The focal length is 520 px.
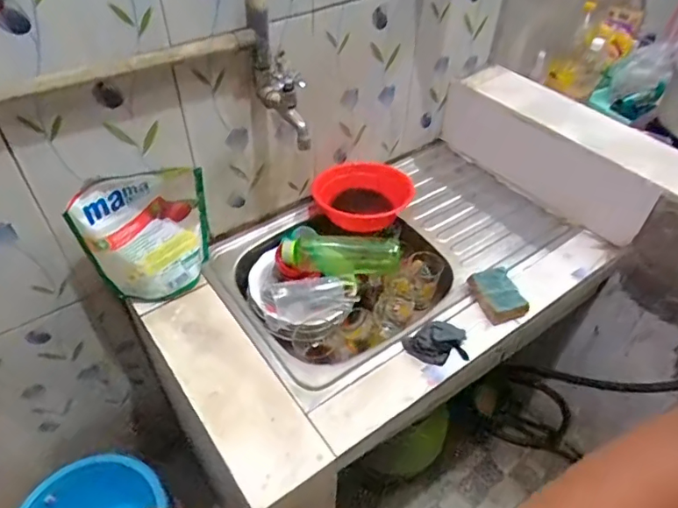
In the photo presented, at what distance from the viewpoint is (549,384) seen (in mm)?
1268

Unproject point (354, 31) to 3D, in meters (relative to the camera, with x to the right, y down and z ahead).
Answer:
(0.027, -0.385, 0.898)

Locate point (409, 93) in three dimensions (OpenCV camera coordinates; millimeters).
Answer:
(147, -338, 1087)

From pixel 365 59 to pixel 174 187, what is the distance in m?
0.428

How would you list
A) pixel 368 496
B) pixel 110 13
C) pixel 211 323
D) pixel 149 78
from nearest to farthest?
pixel 110 13
pixel 149 78
pixel 211 323
pixel 368 496

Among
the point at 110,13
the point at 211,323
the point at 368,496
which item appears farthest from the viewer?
the point at 368,496

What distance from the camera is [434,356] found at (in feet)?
2.759

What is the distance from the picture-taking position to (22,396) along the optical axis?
0.975 m

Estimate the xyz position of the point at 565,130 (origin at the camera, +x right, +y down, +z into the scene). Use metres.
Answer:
(0.453, -0.246, 1.036)

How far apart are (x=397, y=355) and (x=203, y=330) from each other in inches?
12.88

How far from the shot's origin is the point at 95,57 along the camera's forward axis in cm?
67.5

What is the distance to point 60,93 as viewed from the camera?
2.237 feet

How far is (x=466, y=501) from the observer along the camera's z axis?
4.377ft

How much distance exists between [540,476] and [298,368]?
0.919 m

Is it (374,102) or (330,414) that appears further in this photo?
(374,102)

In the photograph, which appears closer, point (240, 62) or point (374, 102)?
point (240, 62)

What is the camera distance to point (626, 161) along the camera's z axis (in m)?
0.976

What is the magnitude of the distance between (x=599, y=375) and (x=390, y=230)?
1.932 ft

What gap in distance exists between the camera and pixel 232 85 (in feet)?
2.678

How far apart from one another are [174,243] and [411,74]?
57.4cm

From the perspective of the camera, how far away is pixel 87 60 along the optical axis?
67.2cm

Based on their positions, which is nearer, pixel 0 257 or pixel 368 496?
pixel 0 257

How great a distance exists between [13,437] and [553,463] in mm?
1300
